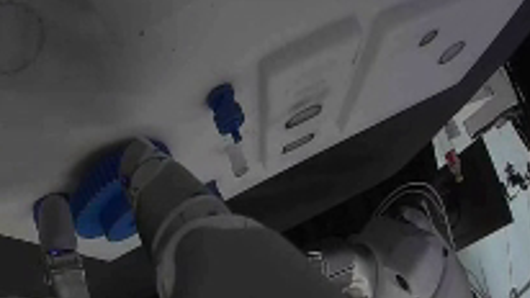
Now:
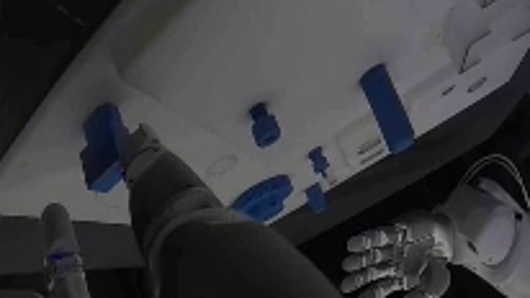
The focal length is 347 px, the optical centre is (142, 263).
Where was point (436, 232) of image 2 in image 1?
[355, 266]
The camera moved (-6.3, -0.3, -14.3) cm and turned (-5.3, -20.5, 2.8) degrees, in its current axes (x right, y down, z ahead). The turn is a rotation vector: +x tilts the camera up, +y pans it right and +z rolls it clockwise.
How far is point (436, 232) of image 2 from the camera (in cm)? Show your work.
Match in image 1: (355, 266)
Lens distortion: too large to triangulate
Estimated depth ≈ 37.0 cm
